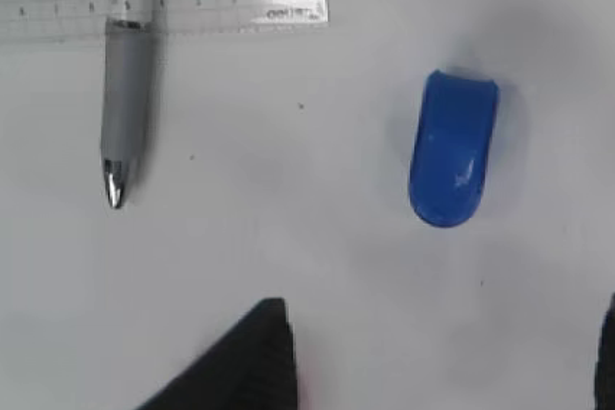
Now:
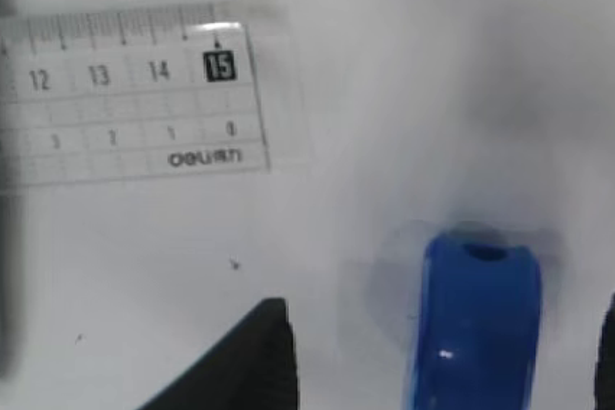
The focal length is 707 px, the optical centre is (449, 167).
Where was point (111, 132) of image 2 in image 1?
out of view
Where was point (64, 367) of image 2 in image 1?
[181, 169]
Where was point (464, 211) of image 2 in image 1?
[452, 64]
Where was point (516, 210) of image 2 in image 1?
[487, 64]
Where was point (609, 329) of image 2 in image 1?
on the gripper
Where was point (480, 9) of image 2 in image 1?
out of view
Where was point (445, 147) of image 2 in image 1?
[441, 19]
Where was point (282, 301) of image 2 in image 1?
on the gripper
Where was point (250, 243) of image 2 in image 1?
[311, 83]
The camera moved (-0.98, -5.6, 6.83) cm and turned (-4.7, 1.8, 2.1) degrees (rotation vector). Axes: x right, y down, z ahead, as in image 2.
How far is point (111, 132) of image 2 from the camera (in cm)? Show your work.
In image 1: out of view, so can't triangulate
Depth ≈ 12.6 cm
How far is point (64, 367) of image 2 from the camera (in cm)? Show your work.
In image 1: (181, 169)
Lens distortion: small
With the camera's turn undone = (181, 169) rotated by (4.7, -1.8, -2.1) degrees = (154, 121)
Shift in y = 121 - 367 = -246 px
Pixels from centre = 121 - 167 = -46 px
Depth = (focal length * move down - pixels from centre * move ahead) / shift = (707 * (-5.6) - (-46) * 6.83) / (-246) = (-3959.2 - (-314.18)) / (-246) = -3645.02 / (-246) = 14.8 cm
